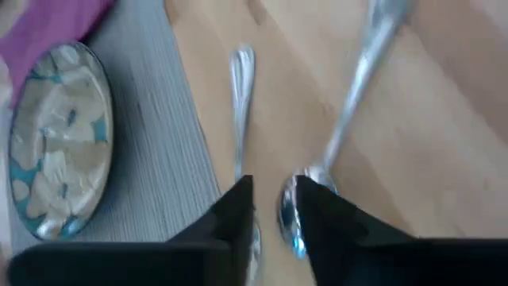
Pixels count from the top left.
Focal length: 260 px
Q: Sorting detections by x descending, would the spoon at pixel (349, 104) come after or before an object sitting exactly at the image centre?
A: before
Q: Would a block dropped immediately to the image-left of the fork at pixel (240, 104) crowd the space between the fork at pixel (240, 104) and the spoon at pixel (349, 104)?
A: no
